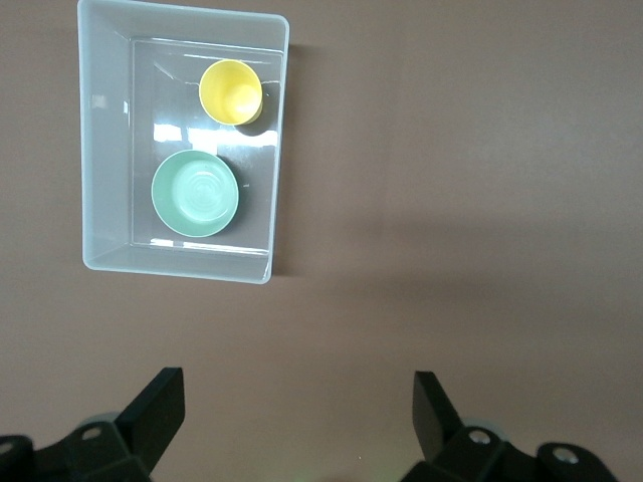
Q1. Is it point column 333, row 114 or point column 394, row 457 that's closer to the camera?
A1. Point column 333, row 114

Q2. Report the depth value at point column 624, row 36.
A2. Roughly 546 millimeters

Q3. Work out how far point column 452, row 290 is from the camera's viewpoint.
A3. Roughly 606 millimeters

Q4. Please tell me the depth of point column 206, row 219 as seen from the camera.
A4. Roughly 585 millimeters

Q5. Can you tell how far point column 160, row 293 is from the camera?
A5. Roughly 602 millimeters

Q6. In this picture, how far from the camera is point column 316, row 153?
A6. Roughly 569 millimeters

